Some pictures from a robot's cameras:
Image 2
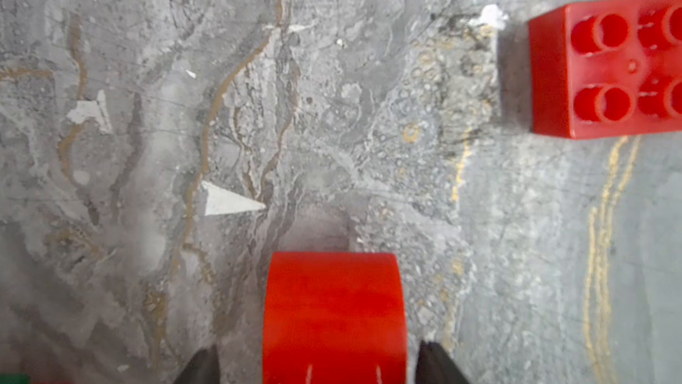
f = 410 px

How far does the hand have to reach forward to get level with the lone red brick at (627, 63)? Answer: 3.5 cm
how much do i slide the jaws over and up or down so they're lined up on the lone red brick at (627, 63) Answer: right: 7.7 cm, then up: 5.7 cm
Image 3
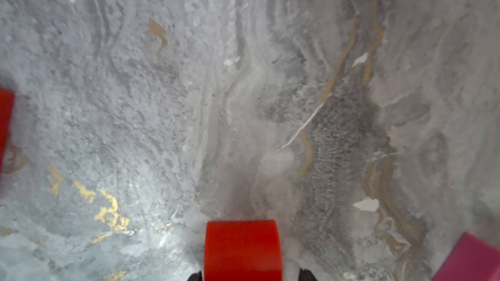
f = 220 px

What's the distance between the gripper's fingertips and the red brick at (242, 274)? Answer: 1.9 cm
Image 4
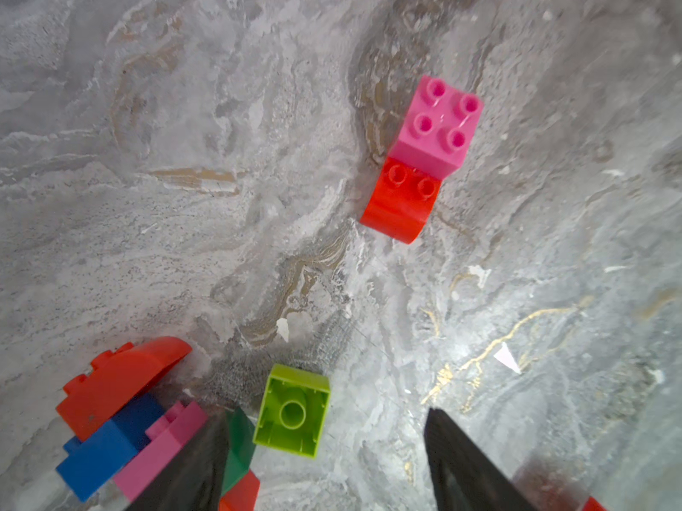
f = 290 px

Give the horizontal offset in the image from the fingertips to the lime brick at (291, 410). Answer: left: 1.8 cm
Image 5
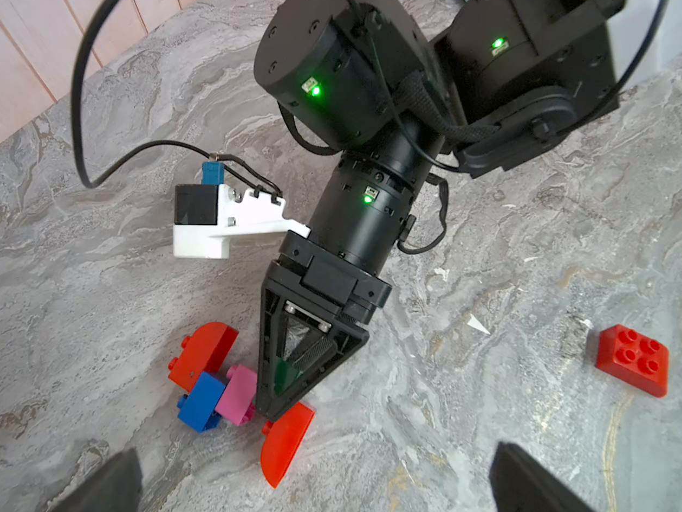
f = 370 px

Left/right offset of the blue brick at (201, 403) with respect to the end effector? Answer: left: 7.6 cm
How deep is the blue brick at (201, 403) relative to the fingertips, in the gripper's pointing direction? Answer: 11.2 cm
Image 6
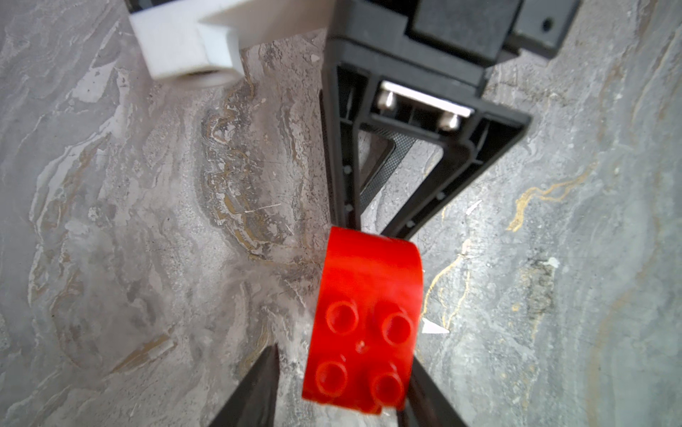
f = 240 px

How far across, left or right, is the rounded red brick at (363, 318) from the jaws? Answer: right: 0.8 cm
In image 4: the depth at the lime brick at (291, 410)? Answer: 14.6 cm
